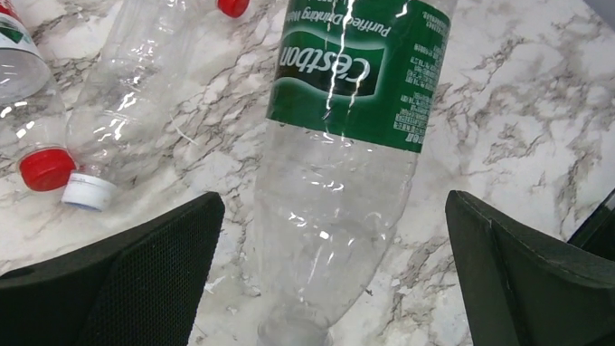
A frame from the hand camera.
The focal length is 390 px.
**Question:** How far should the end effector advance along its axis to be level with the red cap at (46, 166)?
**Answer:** 9.0 centimeters

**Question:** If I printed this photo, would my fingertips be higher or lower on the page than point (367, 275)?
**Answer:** Higher

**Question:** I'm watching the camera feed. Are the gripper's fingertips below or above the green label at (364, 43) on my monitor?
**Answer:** Below

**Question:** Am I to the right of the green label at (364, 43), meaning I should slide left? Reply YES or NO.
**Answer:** NO

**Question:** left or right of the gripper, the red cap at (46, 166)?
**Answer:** Left

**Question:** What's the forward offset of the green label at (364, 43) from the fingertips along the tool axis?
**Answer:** 3.5 centimeters

